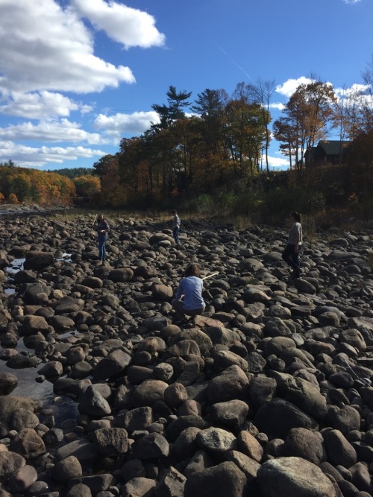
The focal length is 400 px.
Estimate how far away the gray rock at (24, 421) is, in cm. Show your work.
Endpoints: (9, 421), (39, 421)
Physical size ≈ 34.0 cm
Size in pixels = 39 − 9 = 30 px
Distance = focal length × physical size / size in pixels = 400 × 34.0 / 30 = 453.3 cm
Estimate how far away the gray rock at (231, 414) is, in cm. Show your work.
Endpoints: (209, 414), (248, 414)
Physical size ≈ 40.4 cm
Size in pixels = 248 − 209 = 39 px
Distance = focal length × physical size / size in pixels = 400 × 40.4 / 39 = 414.4 cm
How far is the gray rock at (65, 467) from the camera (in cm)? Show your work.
Endpoints: (51, 475), (81, 464)
Physical size ≈ 29.0 cm
Size in pixels = √((81 − 51)² + (475 − 464)²) = 32 px
Distance = focal length × physical size / size in pixels = 400 × 29.0 / 32 = 362.5 cm
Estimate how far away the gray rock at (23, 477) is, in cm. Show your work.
Endpoints: (10, 490), (34, 468)
Physical size ≈ 29.4 cm
Size in pixels = √((34 − 10)² + (490 − 468)²) = 33 px
Distance = focal length × physical size / size in pixels = 400 × 29.4 / 33 = 356.4 cm
